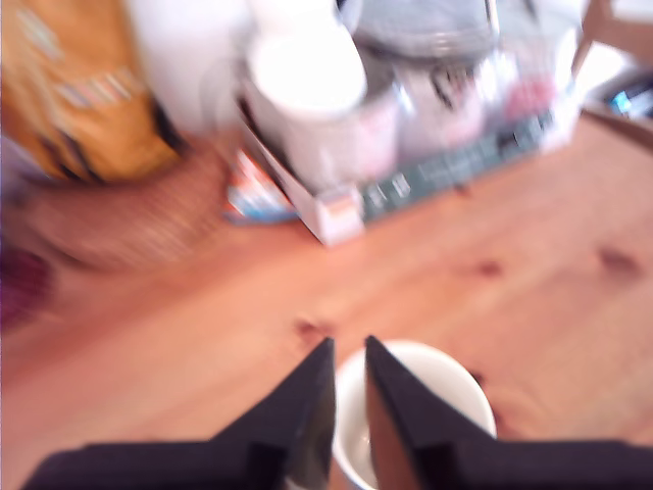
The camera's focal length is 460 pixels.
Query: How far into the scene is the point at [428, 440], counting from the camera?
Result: about 7.8 centimeters
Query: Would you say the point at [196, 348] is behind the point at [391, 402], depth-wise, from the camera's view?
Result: yes
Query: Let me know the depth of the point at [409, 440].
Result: about 7.9 centimeters
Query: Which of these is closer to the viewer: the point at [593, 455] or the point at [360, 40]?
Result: the point at [593, 455]
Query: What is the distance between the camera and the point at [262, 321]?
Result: about 34.5 centimeters
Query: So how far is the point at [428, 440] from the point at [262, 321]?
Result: about 27.7 centimeters
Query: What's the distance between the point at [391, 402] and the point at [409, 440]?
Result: about 1.3 centimeters
